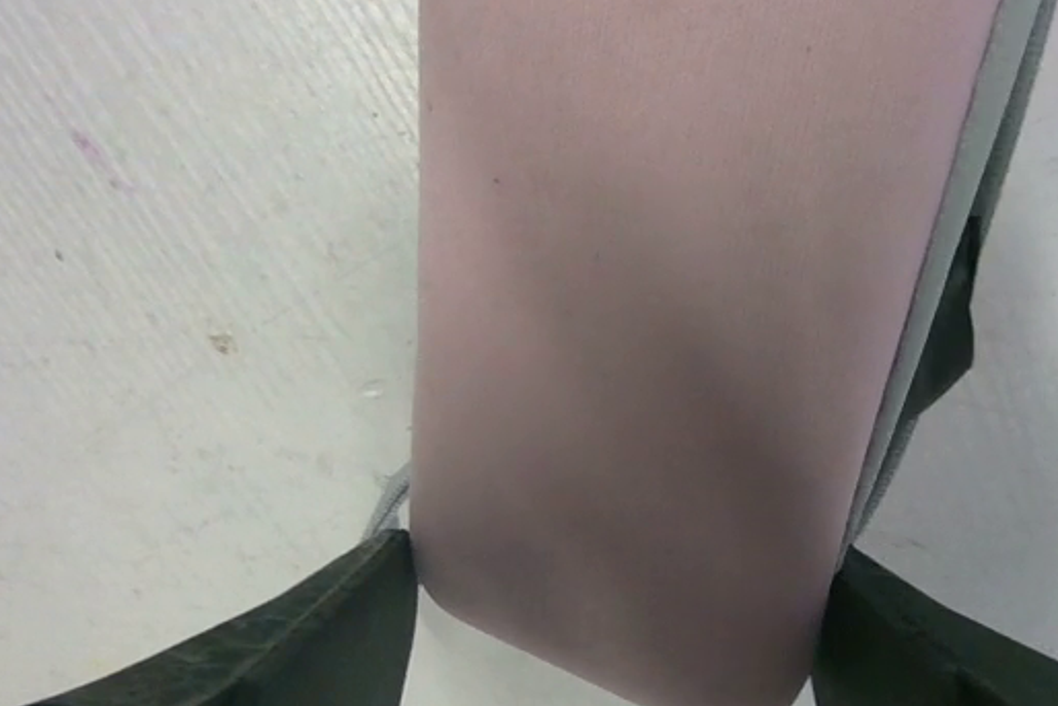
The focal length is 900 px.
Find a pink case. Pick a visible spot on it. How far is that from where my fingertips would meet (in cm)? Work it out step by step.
Where the fingertips would meet: at (607, 553), depth ≈ 14.9 cm
Pink case: at (694, 106), depth ≈ 9.8 cm
Ahead = object depth − fingertip depth = 9.8 − 14.9 = -5.1 cm
Right of the fingertips ≈ 1.1 cm
Down from the fingertips ≈ -5.5 cm
Distance = √(ahead² + right² + down²) = √((-5.1)² + 1.1² + (-5.5)²) = 7.6 cm
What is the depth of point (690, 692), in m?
0.127
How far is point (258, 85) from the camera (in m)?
0.161
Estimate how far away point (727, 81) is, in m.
0.096
